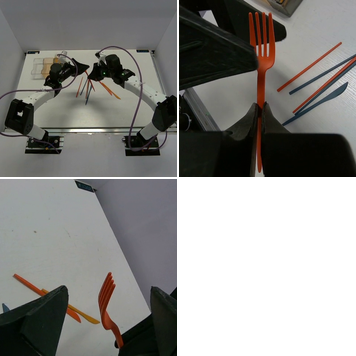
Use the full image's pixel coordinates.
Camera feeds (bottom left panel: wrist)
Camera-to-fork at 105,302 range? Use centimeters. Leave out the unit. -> 13.6
